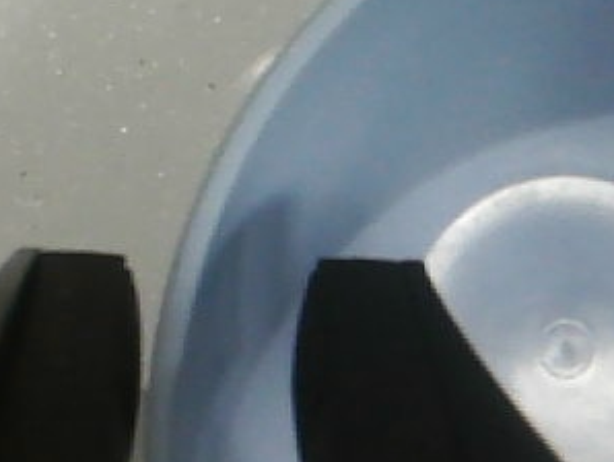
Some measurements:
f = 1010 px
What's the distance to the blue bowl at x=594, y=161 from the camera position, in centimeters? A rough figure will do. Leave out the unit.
17
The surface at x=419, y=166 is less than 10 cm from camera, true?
no
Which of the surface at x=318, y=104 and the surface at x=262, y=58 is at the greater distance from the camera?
surface at x=262, y=58
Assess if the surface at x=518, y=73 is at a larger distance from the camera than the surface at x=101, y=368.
yes
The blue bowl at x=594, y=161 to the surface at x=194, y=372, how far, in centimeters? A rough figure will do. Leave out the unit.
8
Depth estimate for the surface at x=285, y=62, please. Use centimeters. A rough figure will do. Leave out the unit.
11
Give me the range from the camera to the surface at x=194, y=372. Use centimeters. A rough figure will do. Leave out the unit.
12
